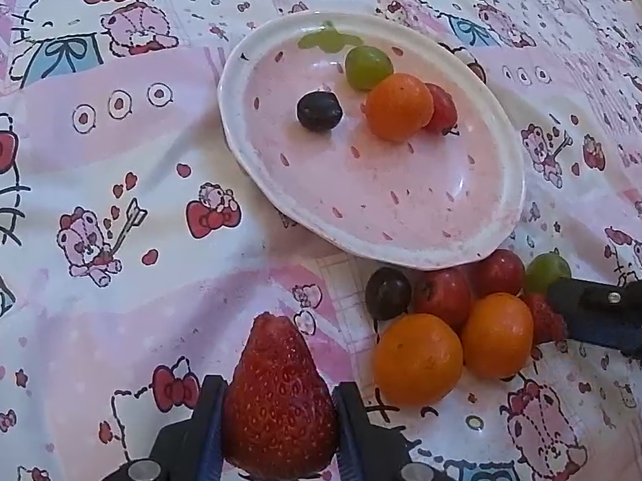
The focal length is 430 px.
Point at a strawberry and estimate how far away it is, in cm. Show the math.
Pixel: (280, 403)
Edges: (224, 400), (330, 395)
Span in pixels = √((330 - 224)² + (400 - 395)²) = 106 px
Actual span ≈ 2.6 cm
Distance = focal length · actual span / span in pixels = 430 · 2.6 / 106 = 10.5 cm
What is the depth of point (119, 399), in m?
0.16
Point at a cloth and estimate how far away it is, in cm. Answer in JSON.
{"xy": [69, 284], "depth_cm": 18.3}
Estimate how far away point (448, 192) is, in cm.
24.9
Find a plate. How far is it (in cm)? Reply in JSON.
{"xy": [497, 229], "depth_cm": 21.9}
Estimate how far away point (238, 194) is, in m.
0.21
